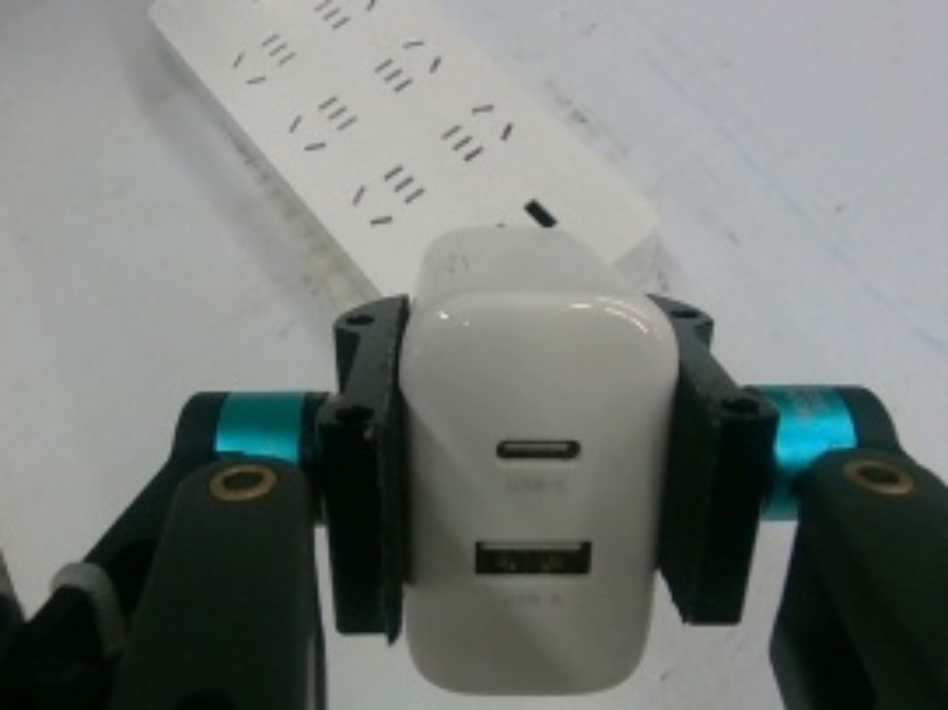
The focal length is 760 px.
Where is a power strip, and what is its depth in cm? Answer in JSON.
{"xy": [397, 113], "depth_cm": 27.1}
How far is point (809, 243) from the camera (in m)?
0.265
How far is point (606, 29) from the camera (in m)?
0.311
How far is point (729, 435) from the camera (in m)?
0.081
